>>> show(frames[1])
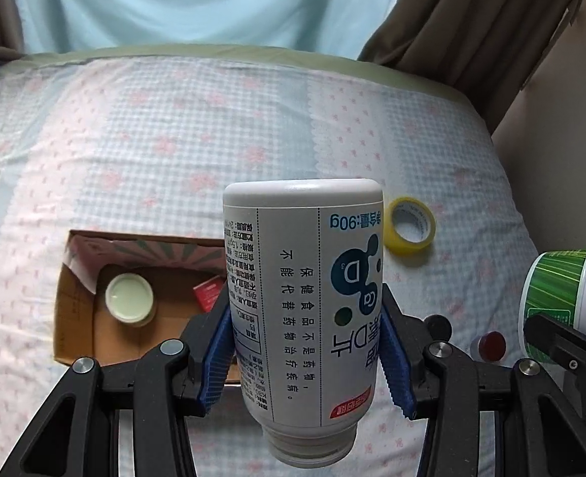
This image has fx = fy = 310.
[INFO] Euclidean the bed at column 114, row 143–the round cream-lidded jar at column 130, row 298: 32 centimeters
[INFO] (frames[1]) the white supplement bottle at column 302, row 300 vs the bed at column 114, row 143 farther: The bed
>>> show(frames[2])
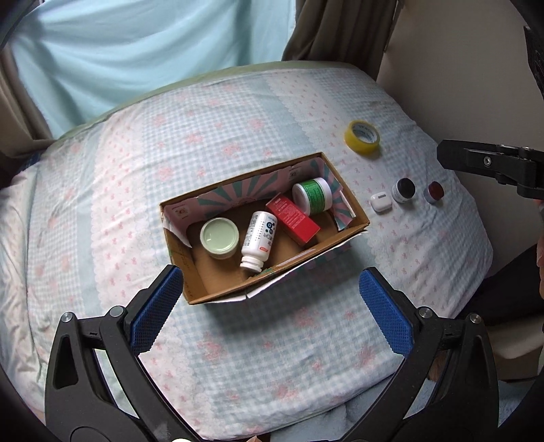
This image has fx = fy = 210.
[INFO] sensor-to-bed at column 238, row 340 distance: 32 centimeters
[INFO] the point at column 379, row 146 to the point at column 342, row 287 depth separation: 17 centimeters
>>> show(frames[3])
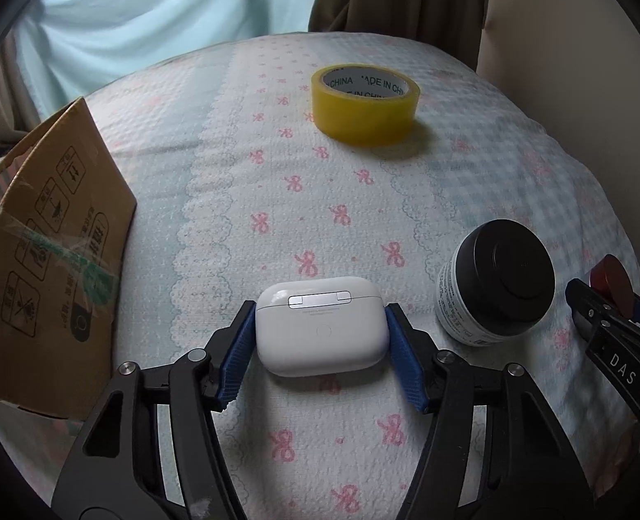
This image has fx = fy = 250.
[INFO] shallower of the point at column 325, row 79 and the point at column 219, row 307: The point at column 219, row 307
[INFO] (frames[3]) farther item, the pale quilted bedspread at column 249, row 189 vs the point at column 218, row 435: The pale quilted bedspread at column 249, row 189
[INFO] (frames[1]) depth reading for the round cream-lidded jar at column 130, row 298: 38 centimeters
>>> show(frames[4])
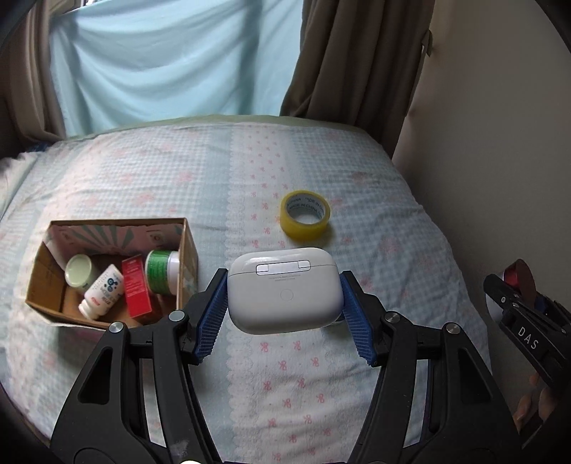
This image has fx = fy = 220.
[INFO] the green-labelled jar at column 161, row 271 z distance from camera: 27 centimeters
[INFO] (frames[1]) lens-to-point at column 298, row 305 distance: 7 centimeters
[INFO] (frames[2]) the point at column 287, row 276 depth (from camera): 37 centimeters
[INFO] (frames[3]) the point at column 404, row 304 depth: 12 centimeters
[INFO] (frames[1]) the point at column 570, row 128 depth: 55 centimeters
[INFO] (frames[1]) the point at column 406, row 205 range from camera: 52 centimeters
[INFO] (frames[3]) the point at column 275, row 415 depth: 10 centimeters
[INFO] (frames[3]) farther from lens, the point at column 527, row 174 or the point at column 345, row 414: The point at column 527, row 174
